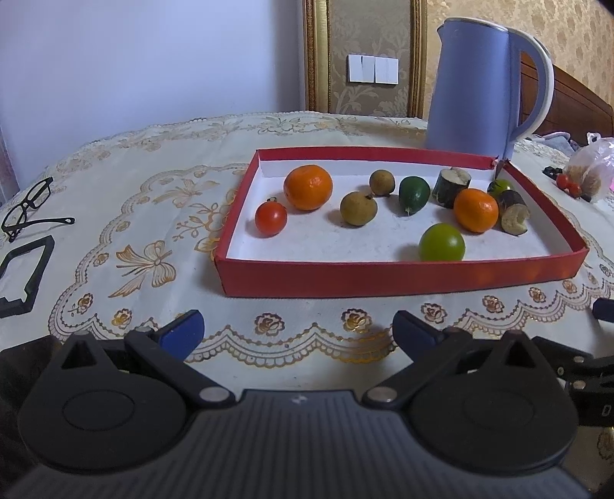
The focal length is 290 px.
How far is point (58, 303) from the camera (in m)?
0.172
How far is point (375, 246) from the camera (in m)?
0.220
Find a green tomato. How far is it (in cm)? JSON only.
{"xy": [441, 243], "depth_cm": 17.8}
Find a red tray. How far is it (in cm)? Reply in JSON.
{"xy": [383, 275], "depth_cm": 16.3}
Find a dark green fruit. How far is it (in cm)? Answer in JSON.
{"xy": [413, 195], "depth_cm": 24.3}
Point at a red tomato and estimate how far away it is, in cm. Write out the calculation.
Position in the image: (270, 219)
Edge pixels: (257, 230), (283, 205)
Apparent size = √((283 − 257)² + (230 − 205)²) = 36 px
True size ≈ 2.9 cm
Depth = focal length × true size ÷ apparent size = 290 × 2.9 ÷ 36 = 23.4 cm
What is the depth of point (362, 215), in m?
0.228
